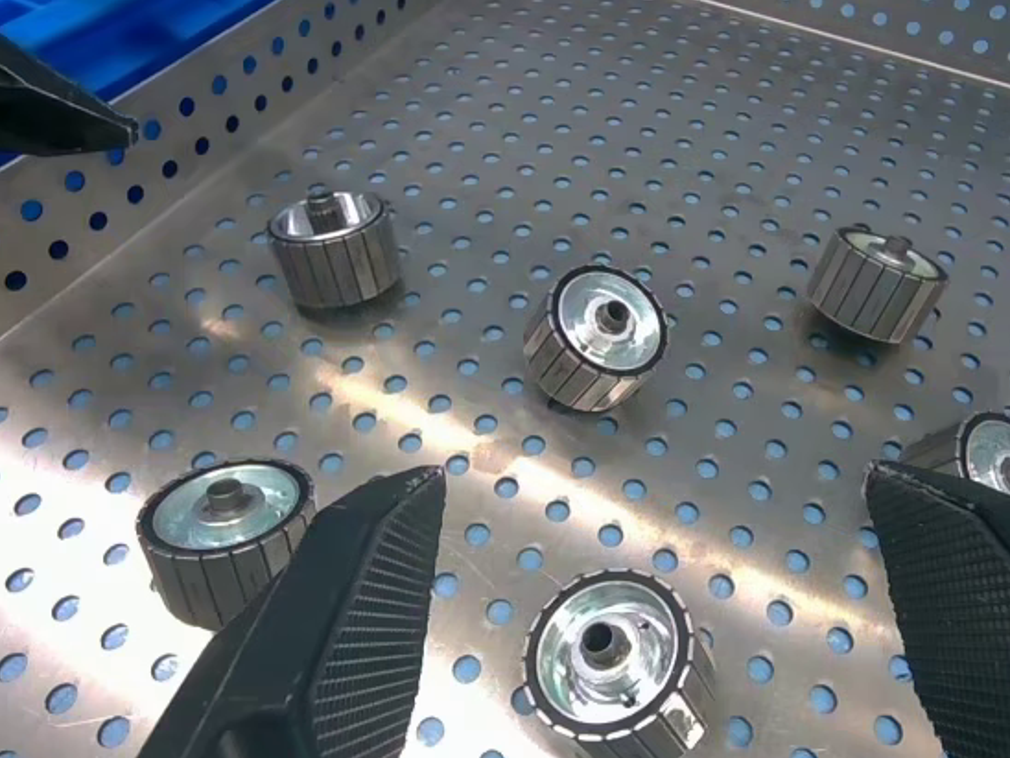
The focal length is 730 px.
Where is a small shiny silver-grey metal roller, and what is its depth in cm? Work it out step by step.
Position in the image: (870, 284)
Endpoints: (823, 256), (930, 310)
Apparent span = sqrt((930 - 823)^2 + (310 - 256)^2) = 120 px
Physical span: about 3.9 cm
Distance = focal length * physical span / apparent span = 730 * 3.9 / 120 = 23.7 cm
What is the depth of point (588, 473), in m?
0.22
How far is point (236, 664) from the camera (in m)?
0.06
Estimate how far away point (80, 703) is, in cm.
16.9
